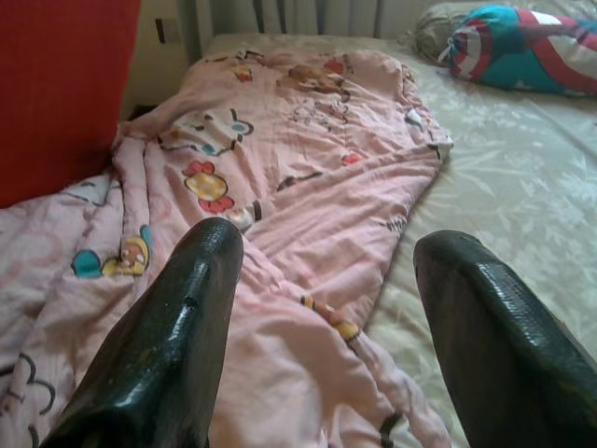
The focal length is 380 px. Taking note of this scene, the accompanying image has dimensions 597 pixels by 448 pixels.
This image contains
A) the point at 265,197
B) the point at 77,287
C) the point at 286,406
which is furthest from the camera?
the point at 265,197

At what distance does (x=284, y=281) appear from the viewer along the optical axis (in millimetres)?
450

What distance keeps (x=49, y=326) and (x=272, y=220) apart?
0.306 metres

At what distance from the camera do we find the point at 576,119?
937 mm

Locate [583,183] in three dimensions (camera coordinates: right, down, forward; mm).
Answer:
(572, -82, 742)

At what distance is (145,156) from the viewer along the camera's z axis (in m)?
0.701

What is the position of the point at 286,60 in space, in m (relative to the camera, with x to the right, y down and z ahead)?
(-0.034, -0.481, 1.097)

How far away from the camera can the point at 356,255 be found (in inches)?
19.58

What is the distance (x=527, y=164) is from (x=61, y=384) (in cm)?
87.7

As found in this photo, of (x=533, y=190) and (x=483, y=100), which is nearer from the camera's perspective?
(x=533, y=190)

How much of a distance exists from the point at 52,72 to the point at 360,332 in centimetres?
49.0

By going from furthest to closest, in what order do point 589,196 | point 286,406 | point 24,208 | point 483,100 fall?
point 483,100 > point 589,196 > point 24,208 > point 286,406

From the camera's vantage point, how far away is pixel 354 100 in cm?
94.8

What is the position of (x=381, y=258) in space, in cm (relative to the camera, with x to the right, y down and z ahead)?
(11.1, 4.5, 49.9)

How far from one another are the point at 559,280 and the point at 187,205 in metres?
0.568

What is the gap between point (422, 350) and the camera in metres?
0.447

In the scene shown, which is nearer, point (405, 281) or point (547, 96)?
point (405, 281)

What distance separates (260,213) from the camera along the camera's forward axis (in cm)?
58.4

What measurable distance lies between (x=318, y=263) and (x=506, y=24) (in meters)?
0.952

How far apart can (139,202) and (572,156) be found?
888mm

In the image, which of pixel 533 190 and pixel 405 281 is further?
pixel 533 190

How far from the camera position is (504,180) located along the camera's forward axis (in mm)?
740

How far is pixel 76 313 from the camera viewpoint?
0.375 m
